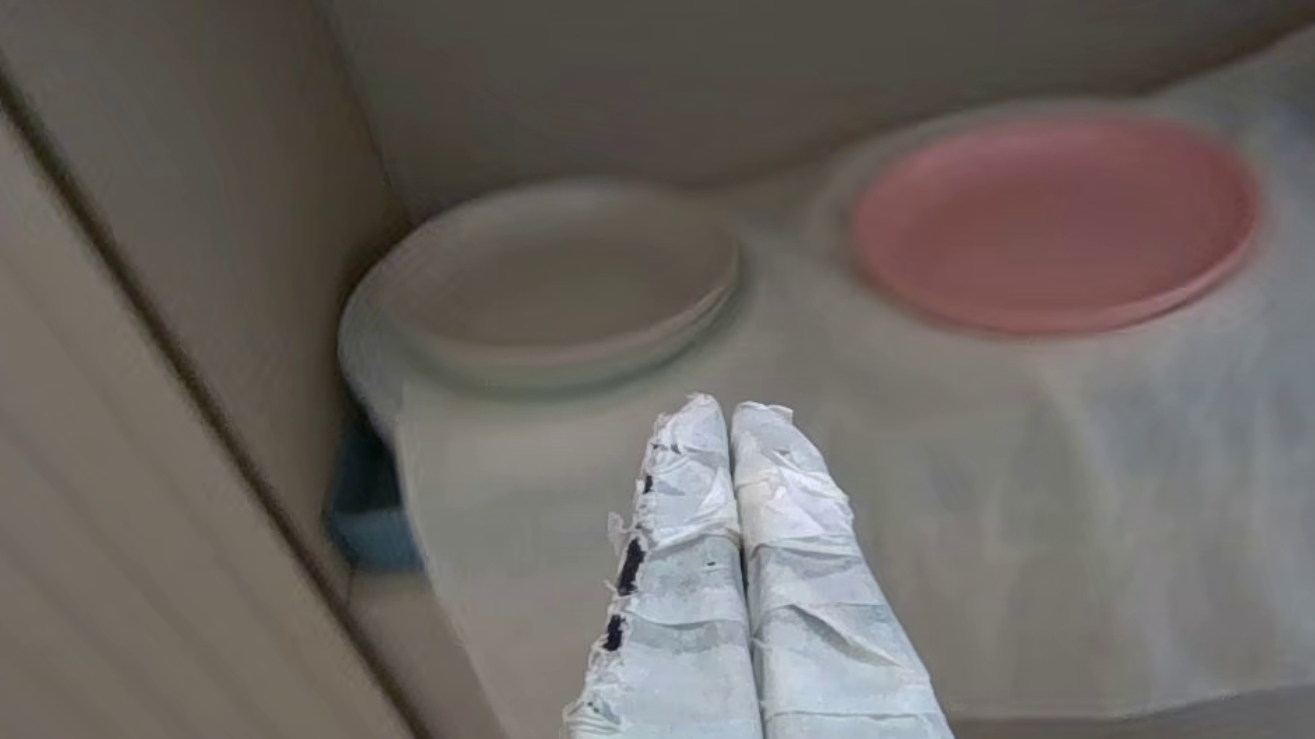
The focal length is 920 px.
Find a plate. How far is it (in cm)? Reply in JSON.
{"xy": [1051, 220], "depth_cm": 50.1}
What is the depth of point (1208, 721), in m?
0.61
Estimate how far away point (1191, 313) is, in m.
0.43
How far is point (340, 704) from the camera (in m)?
0.49
